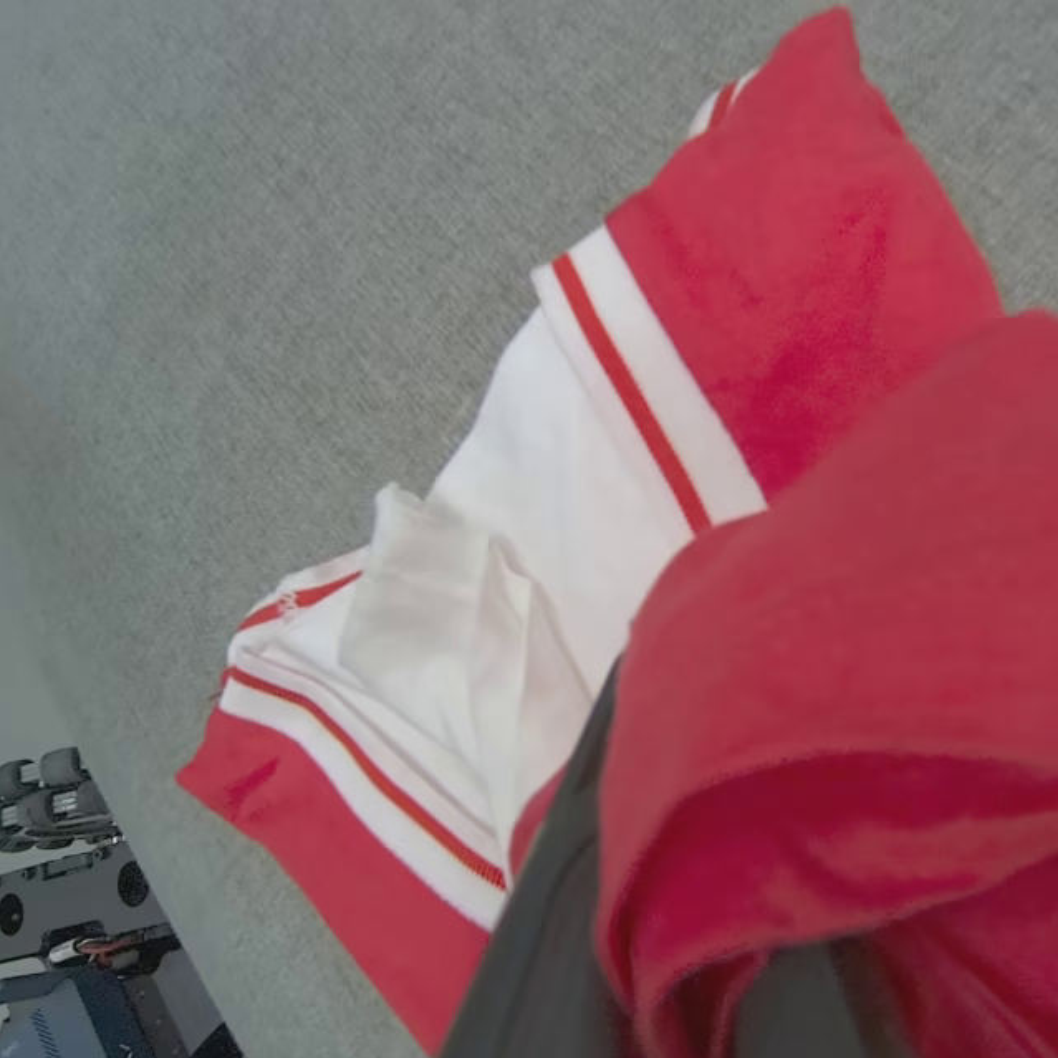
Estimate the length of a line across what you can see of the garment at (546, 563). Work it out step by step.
Actual span ~ 18.8 cm
Edge pixels: (301, 884), (890, 115)
Span in pixels = sqrt((890 - 301)**2 + (884 - 115)**2) = 969 px
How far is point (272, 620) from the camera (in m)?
0.173
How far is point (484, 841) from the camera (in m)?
0.152
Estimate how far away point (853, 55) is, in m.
0.148
